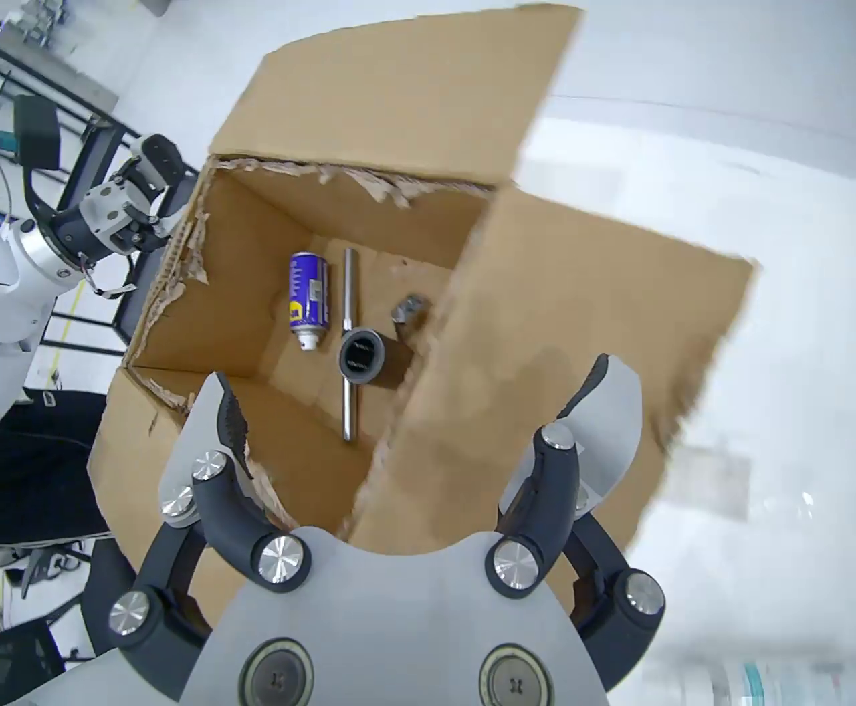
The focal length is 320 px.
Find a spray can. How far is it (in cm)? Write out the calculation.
Pixel: (307, 295)
Edge pixels: (307, 252), (309, 351)
Size in the image = sqrt((309 - 307)^2 + (351 - 252)^2) = 99 px
Actual size: about 11.6 cm
Distance from the camera = focal length * actual size / size in the image = 320 * 11.6 / 99 = 37.5 cm
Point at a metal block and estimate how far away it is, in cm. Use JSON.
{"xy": [407, 309], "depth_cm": 33.3}
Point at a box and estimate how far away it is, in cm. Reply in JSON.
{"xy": [402, 87], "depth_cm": 20.2}
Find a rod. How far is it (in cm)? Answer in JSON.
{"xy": [348, 401], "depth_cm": 35.9}
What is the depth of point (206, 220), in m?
0.319
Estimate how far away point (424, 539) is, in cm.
15.9
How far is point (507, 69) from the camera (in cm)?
16.9
